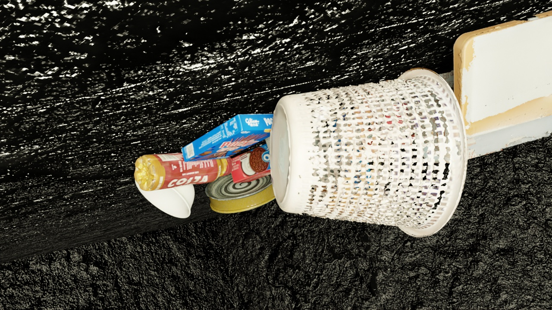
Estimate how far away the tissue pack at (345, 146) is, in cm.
69.4
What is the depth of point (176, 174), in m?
0.648
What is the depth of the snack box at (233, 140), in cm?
61.3
